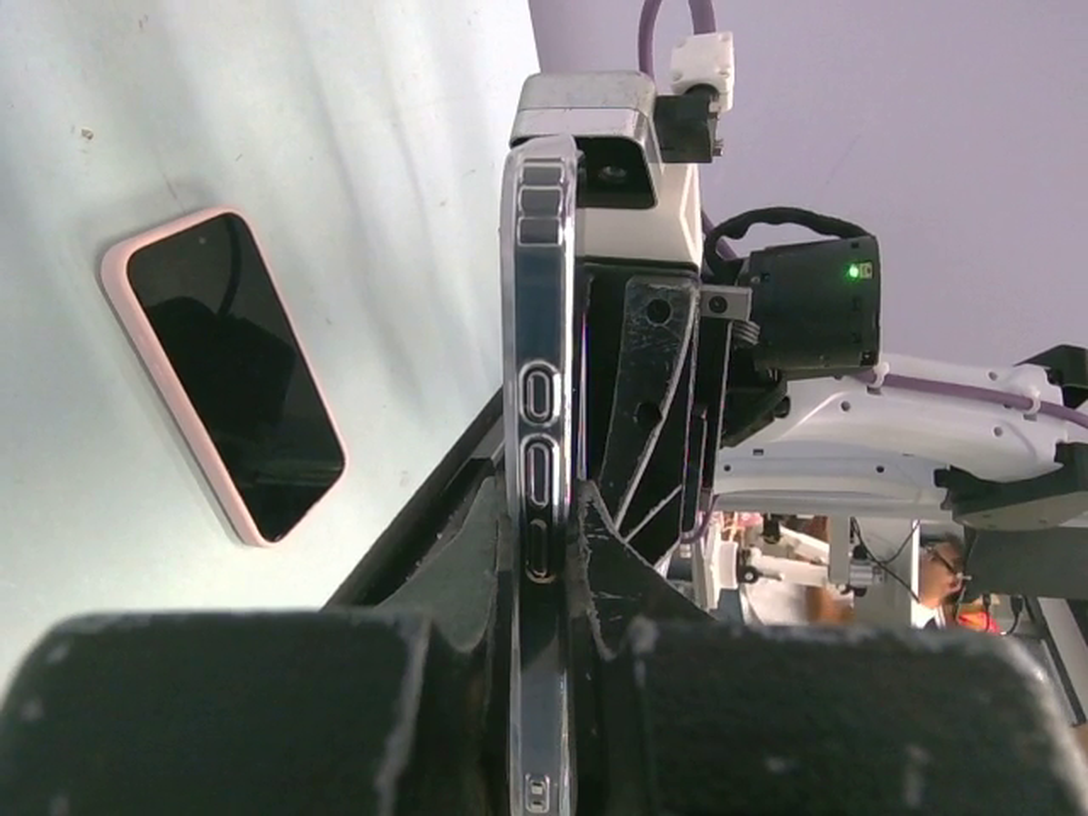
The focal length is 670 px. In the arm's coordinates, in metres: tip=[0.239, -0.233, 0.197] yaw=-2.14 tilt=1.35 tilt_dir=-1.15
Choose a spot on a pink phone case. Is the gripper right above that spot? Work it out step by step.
Pink phone case: pixel (114, 264)
Where the gripper would land: (17, 486)
Gap right in the image ≈ 0.024 m
Gap up in the image ≈ 0.082 m
Image right, in the arm's axes = (cos(yaw), sin(yaw)) = (cos(-2.14), sin(-2.14)) = (-0.539, -0.842)
Image up, in the arm's axes = (-sin(yaw), cos(yaw)) = (0.842, -0.539)
Move = gap right × image right + gap up × image up = 0.024 × (-0.539, -0.842) + 0.082 × (0.842, -0.539) = (0.056, -0.064) m
Goal = tip + move = (0.239, -0.233) + (0.056, -0.064) = (0.295, -0.297) m
Distance to move = √(0.056² + (-0.064)²) = 0.085 m
Lined up (within 0.02 m)? 0.085 ≥ 0.02, so no
